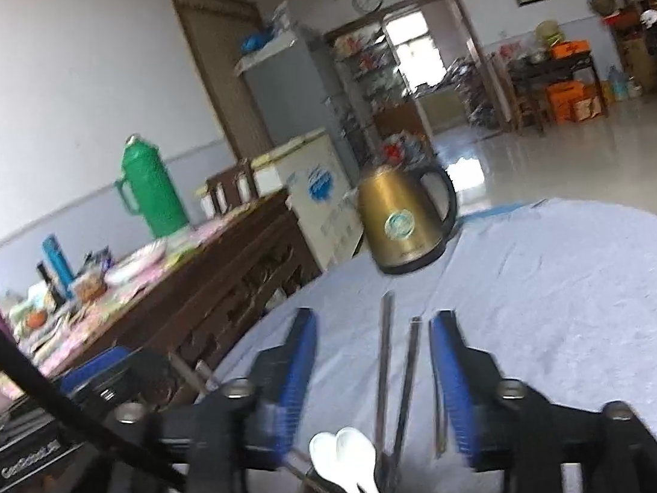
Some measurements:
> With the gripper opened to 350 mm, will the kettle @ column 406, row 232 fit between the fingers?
Yes
